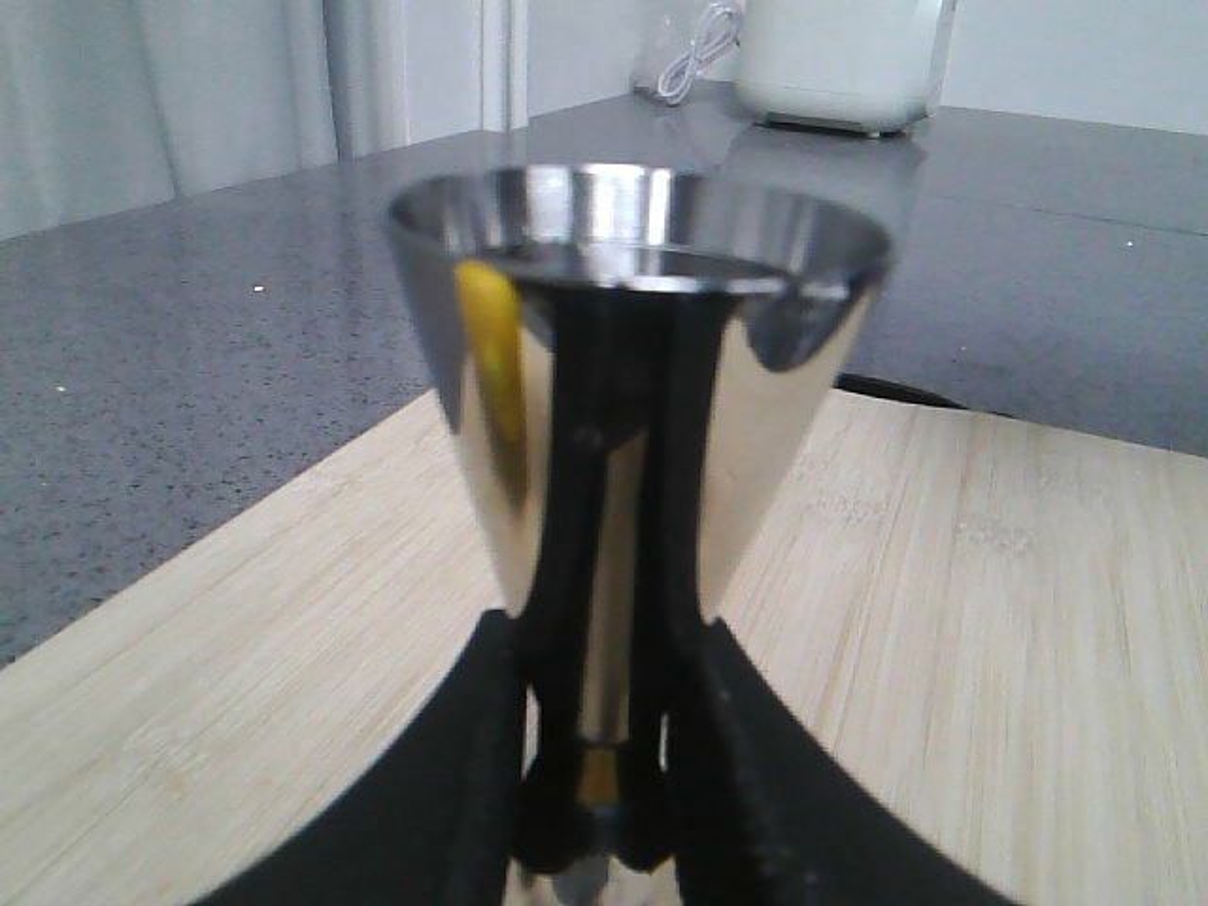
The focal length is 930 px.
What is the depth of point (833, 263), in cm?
11.6
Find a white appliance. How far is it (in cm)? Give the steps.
Pixel: (837, 65)
Opposite edges: (740, 67), (942, 67)
Span in the image = 942 − 740 = 202 px
Real span ≈ 20.3 cm
Depth = focal length × real span ÷ span in the image = 930 × 20.3 ÷ 202 = 93.5 cm
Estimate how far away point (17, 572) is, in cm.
25.4
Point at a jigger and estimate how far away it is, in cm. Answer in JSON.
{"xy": [638, 331], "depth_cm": 7.3}
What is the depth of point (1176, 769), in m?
0.190
